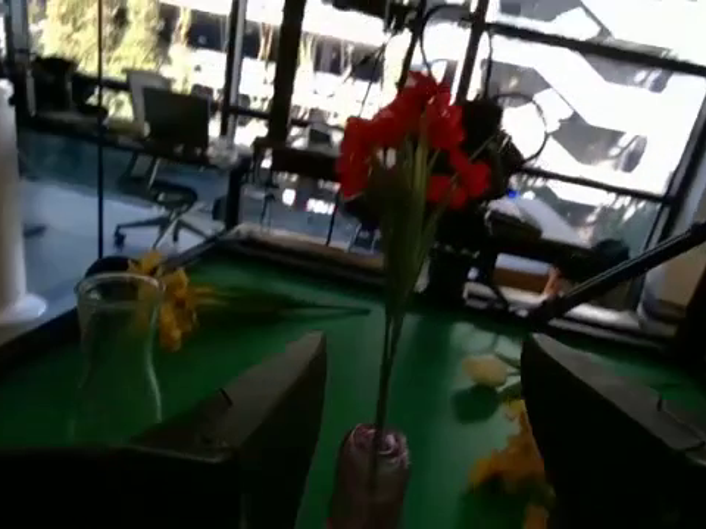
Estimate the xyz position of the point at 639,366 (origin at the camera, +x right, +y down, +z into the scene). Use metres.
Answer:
(0.394, 0.141, 0.627)

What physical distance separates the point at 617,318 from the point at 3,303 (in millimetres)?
2303

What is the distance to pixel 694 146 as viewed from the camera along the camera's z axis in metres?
3.007

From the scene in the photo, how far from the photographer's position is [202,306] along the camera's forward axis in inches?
21.40

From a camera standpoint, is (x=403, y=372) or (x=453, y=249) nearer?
(x=403, y=372)

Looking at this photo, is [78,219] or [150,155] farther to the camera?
[78,219]

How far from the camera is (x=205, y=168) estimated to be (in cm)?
194.3

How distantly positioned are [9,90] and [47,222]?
1417 millimetres

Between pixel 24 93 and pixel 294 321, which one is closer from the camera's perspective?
pixel 294 321

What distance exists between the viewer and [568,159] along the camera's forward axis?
10.653 feet

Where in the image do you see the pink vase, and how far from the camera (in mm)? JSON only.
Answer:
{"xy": [362, 469], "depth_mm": 263}

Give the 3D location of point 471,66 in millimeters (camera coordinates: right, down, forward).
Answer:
(781, -1301, 3092)

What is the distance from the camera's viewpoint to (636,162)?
3.151 meters

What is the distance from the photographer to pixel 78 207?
3406mm

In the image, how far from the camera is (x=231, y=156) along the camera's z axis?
7.109 feet

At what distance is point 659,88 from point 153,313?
3658 mm

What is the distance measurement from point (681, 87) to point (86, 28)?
3923 mm

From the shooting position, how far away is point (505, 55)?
313.5 centimetres
